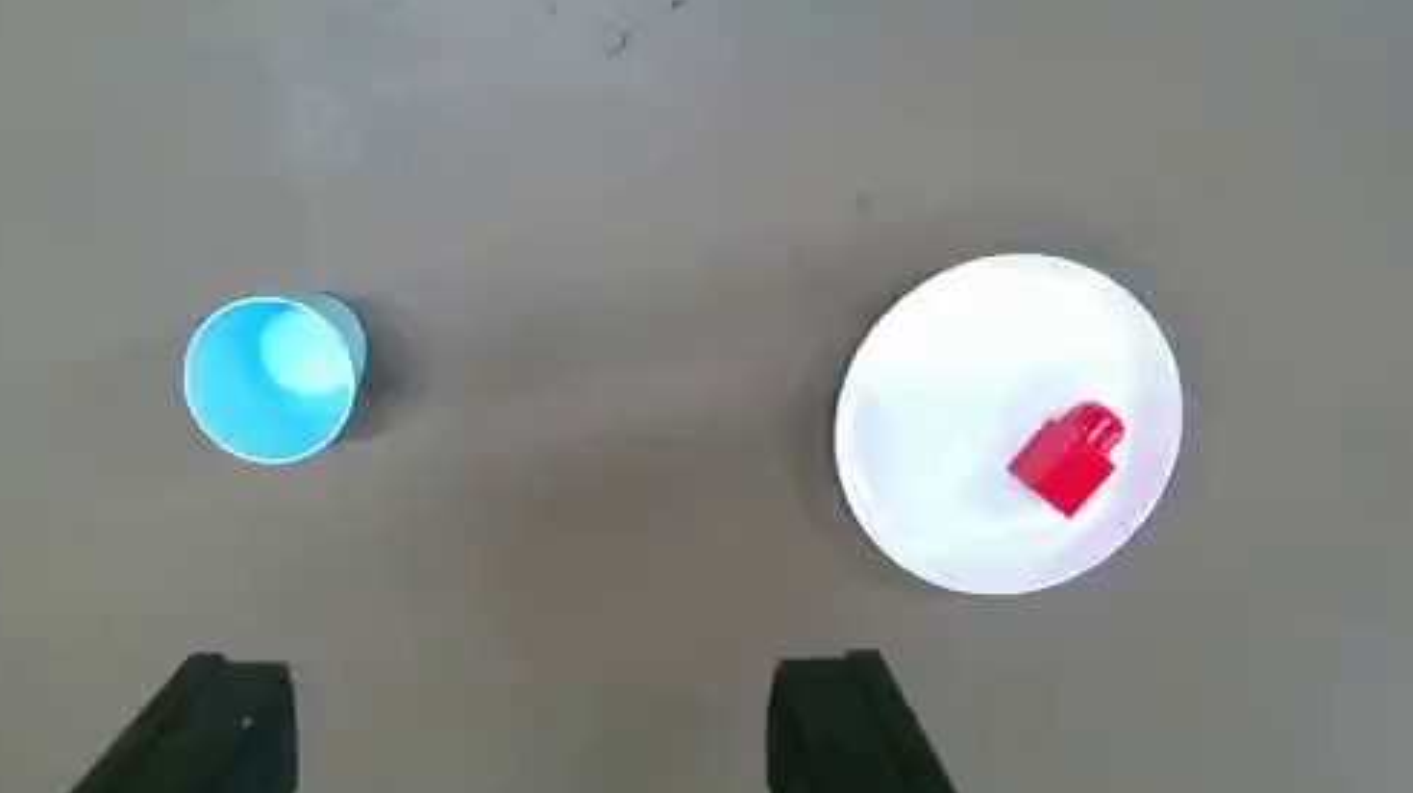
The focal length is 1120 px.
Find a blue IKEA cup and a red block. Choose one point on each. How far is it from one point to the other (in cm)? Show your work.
Blue IKEA cup: pixel (272, 359), depth ≈ 57.0 cm
Red block: pixel (1068, 459), depth ≈ 57.6 cm
Offset across the image ≈ 41.3 cm
Depth offset = 57.6 - 57.0 = 0.6 cm
Total distance = sqrt(offset across the image^2 + depth offset^2) = sqrt(41.3^2 + 0.6^2) = 41.3 cm
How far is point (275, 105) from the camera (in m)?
0.558
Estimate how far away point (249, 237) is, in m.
0.569
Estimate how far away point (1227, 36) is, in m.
0.566
